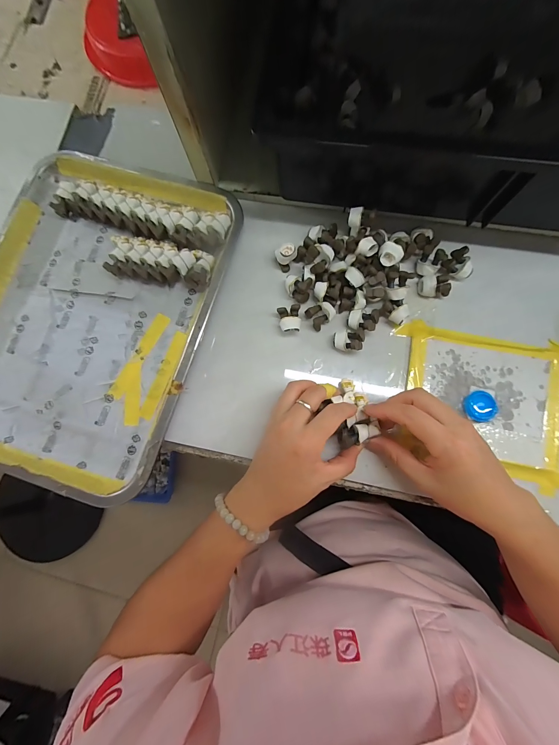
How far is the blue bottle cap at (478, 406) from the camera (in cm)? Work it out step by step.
Edge pixels: (462, 406), (497, 406)
True span ~ 3.5 cm
Span in pixels = 497 - 462 = 35 px
Focal length ~ 290 px
Depth = focal length * true span / span in pixels = 290 * 3.5 / 35 = 29.0 cm
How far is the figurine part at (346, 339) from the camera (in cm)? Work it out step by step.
Edge pixels: (332, 340), (363, 340)
True span ~ 3.2 cm
Span in pixels = 363 - 332 = 31 px
Depth = focal length * true span / span in pixels = 290 * 3.2 / 31 = 29.9 cm
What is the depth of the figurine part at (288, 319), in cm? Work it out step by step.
Edge pixels: (293, 303), (293, 331)
True span ~ 2.9 cm
Span in pixels = 331 - 303 = 28 px
Depth = focal length * true span / span in pixels = 290 * 2.9 / 28 = 30.0 cm
